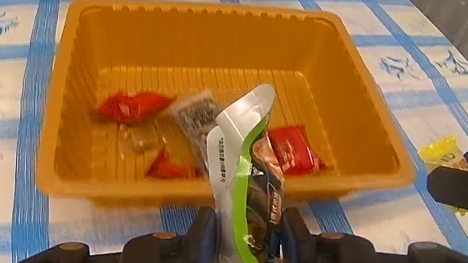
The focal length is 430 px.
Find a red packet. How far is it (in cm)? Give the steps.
Position in the image: (123, 108)
Edges: (97, 109), (165, 107)
Apparent size = sqrt((165 - 97)**2 + (109 - 107)**2) = 68 px
Real size ~ 5.9 cm
Depth = focal length * real size / apparent size = 430 * 5.9 / 68 = 37.3 cm
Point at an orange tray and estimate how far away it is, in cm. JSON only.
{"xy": [117, 46], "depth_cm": 39.4}
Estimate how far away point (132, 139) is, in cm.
34.3
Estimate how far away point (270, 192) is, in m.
0.143
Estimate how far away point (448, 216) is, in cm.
36.3
